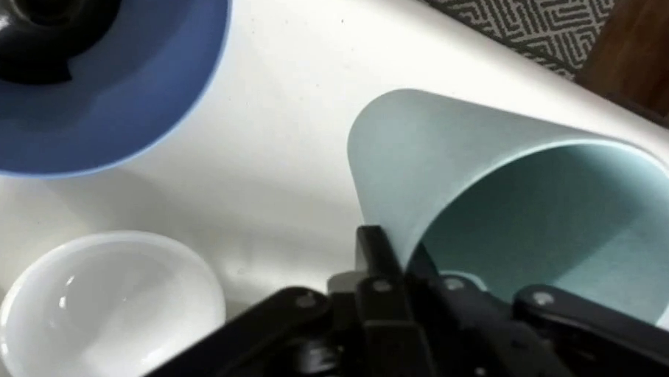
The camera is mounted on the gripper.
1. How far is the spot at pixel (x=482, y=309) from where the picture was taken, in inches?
4.7in
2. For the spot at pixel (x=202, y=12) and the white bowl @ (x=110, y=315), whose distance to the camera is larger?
the white bowl @ (x=110, y=315)
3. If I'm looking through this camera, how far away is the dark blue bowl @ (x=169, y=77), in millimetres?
288mm
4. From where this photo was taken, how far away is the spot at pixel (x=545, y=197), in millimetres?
205mm
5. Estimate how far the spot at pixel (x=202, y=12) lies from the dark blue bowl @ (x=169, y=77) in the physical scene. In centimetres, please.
3.9cm
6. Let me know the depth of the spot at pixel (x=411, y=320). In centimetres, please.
10.9cm
